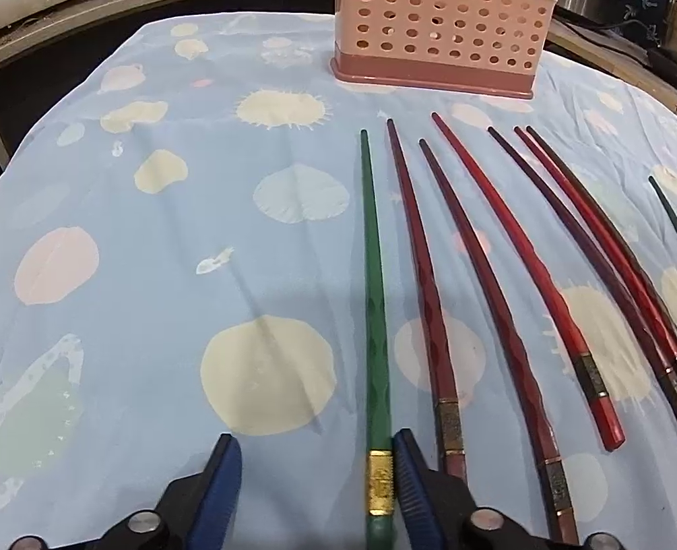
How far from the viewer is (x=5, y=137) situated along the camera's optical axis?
0.44 metres

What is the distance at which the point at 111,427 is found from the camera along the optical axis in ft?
0.38

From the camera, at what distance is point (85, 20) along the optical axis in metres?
0.39

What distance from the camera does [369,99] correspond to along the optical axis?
0.29 m

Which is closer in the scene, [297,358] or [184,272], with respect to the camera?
[297,358]

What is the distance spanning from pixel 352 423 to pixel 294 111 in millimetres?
219

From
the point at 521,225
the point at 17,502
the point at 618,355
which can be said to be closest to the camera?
the point at 17,502

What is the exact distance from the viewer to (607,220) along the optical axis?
0.22m

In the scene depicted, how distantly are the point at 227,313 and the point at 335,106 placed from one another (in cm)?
19.0

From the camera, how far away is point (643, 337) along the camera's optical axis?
16.1 cm

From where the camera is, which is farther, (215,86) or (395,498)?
(215,86)

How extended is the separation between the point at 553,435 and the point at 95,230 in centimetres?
22.1

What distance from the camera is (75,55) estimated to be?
450 millimetres

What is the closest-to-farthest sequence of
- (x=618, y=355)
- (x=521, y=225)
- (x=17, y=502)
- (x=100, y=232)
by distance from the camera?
(x=17, y=502)
(x=618, y=355)
(x=100, y=232)
(x=521, y=225)

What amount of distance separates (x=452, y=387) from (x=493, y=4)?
309mm

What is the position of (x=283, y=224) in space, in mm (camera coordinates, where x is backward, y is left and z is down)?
(-192, 25, -24)

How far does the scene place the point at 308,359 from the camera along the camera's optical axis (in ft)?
0.47

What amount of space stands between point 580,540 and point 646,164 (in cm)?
33.2

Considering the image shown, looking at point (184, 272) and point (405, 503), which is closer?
point (405, 503)

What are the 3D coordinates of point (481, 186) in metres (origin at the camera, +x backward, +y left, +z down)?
(-0.223, -0.081, -0.052)

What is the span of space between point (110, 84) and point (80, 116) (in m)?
0.06

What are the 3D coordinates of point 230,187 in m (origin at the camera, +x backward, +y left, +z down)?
(-0.209, 0.055, -0.047)

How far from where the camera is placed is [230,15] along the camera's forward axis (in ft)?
1.44
